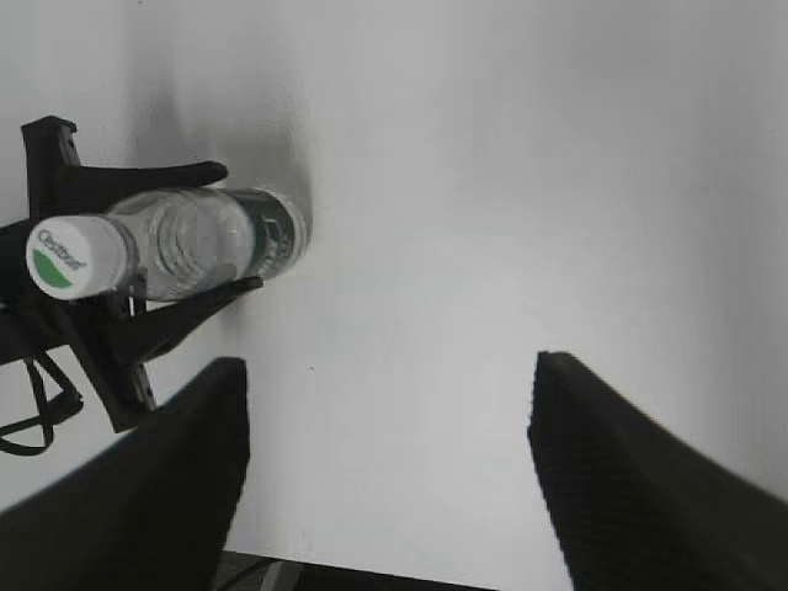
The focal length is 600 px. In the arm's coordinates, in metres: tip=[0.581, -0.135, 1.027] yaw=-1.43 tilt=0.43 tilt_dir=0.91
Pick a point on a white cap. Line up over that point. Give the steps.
White cap: pixel (78, 253)
Where the gripper would land: (509, 266)
Gap right in the picture ~ -0.141 m
Gap up in the picture ~ 0.020 m
Picture right, in the arm's axes = (cos(yaw), sin(yaw)) = (cos(-1.43), sin(-1.43)) = (0.140, -0.990)
Picture up, in the arm's axes = (-sin(yaw), cos(yaw)) = (0.990, 0.140)
Move = gap right * picture right + gap up * picture up = -0.141 * (0.140, -0.990) + 0.020 * (0.990, 0.140) = (0.000, 0.142) m
New position = tip + move = (0.581, -0.135) + (0.000, 0.142) = (0.581, 0.007) m
Distance to move = sqrt(0.000**2 + 0.142**2) = 0.142 m
Lined up already (within 0.02 m)? 0.142 >= 0.02, so no
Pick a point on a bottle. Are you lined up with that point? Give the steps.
Bottle: pixel (168, 245)
Where the gripper would land: (509, 266)
Gap right in the picture ~ -0.137 m
Gap up in the picture ~ 0.019 m
Picture right, in the arm's axes = (cos(yaw), sin(yaw)) = (cos(-1.43), sin(-1.43)) = (0.140, -0.990)
Picture up, in the arm's axes = (-sin(yaw), cos(yaw)) = (0.990, 0.140)
Move = gap right * picture right + gap up * picture up = -0.137 * (0.140, -0.990) + 0.019 * (0.990, 0.140) = (0.000, 0.138) m
New position = tip + move = (0.581, -0.135) + (0.000, 0.138) = (0.581, 0.003) m
Distance to move = sqrt(0.000**2 + 0.138**2) = 0.138 m
Lined up (within 0.02 m)? 0.138 >= 0.02, so no
